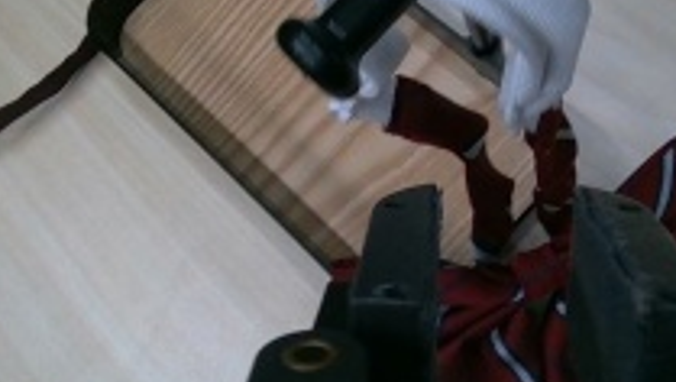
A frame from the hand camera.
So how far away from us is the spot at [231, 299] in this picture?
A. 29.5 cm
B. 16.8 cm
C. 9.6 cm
A. 29.5 cm
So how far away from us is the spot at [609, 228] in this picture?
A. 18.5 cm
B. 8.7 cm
B. 8.7 cm
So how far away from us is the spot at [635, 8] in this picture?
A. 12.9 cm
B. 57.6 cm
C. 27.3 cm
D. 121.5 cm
C. 27.3 cm
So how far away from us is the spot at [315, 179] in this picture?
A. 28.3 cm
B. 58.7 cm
A. 28.3 cm
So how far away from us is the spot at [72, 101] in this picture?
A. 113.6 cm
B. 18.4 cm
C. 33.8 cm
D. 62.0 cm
C. 33.8 cm
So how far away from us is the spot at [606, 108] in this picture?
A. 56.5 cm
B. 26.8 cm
B. 26.8 cm
